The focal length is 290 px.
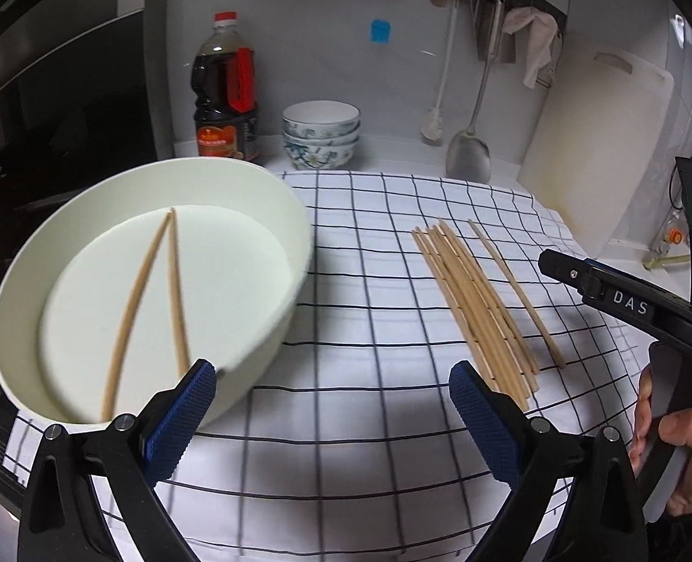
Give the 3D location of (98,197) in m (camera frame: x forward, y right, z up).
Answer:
(0.226, -0.273, 0.094)

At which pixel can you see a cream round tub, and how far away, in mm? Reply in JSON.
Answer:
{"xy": [257, 348], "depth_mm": 132}

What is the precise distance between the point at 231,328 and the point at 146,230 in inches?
6.79

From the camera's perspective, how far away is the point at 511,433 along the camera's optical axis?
0.211ft

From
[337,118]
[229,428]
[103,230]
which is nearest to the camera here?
[229,428]

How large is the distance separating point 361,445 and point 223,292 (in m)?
0.156

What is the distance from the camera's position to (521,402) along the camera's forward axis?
198mm

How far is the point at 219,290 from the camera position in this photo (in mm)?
220

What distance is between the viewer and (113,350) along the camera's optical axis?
0.535 ft

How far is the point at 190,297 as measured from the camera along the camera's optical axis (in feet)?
0.686

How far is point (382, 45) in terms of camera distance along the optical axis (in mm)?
363

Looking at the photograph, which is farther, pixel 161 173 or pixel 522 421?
pixel 161 173

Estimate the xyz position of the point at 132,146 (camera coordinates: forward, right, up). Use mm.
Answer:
(338, -340, 218)

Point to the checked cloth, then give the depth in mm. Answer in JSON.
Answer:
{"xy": [362, 295], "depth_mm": 267}

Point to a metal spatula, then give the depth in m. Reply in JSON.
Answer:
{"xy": [469, 148], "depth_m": 0.427}

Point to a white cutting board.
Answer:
(595, 153)

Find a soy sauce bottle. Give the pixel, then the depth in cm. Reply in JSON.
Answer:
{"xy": [226, 91], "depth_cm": 31.3}

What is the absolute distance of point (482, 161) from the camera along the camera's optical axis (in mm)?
440

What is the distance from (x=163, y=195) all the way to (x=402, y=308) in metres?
0.289

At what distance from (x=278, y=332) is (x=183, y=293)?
108 millimetres

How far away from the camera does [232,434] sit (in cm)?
16.2

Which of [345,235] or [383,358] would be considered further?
[345,235]
